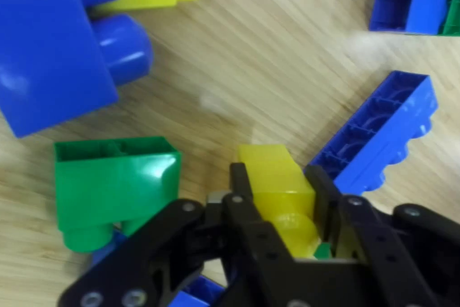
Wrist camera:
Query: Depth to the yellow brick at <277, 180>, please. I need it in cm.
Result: 15.4
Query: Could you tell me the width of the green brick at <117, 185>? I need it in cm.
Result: 6.0
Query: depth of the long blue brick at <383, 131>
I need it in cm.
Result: 25.0
